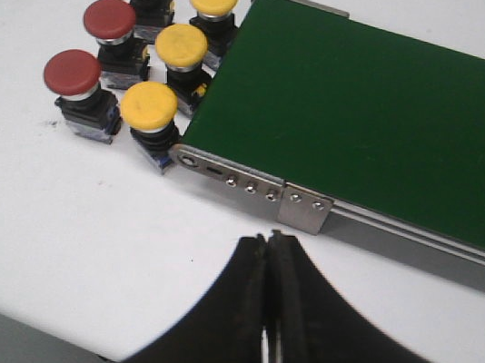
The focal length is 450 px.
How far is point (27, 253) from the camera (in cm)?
32.9
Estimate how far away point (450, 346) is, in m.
0.318
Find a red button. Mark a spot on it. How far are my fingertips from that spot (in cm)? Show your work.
Where the fingertips would meet: at (265, 292), depth: about 11.6 cm
Red button: at (73, 70), depth: about 31.0 cm
Ahead = object depth - fingertip depth = 31.0 - 11.6 = 19.4 cm
Right of the fingertips: about -13.3 cm
Down from the fingertips: about -9.8 cm
Total distance = sqrt(ahead^2 + right^2 + down^2) = sqrt(19.4^2 + (-13.3)^2 + (-9.8)^2) = 25.5 cm
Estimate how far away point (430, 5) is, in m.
0.461
